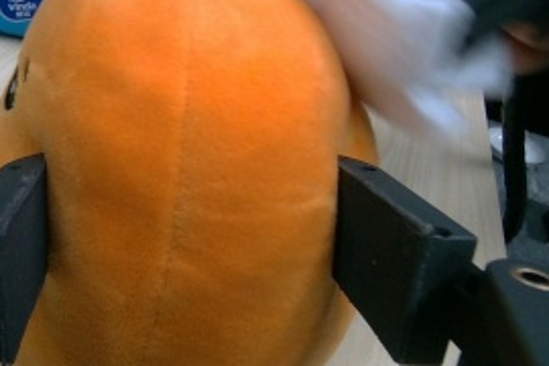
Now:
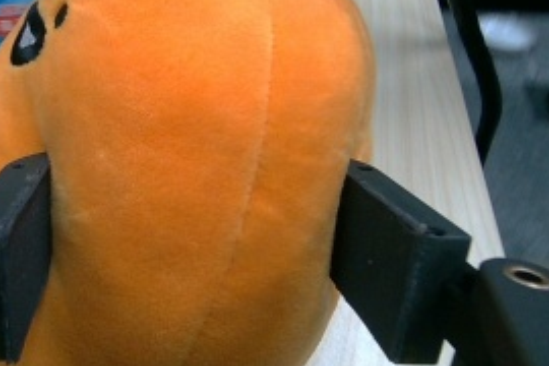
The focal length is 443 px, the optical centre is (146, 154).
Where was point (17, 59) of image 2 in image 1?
on the gripper
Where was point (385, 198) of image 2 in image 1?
on the gripper
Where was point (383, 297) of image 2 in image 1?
on the gripper
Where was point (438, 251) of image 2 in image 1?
on the gripper
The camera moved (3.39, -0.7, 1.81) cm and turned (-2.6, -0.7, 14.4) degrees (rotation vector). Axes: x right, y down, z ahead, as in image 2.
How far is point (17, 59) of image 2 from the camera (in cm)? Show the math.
Same point in image 1: it moves with the camera, so can't triangulate
Depth ≈ 9.0 cm
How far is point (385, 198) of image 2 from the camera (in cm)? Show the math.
Same point in image 1: it moves with the camera, so can't triangulate
Depth ≈ 7.0 cm
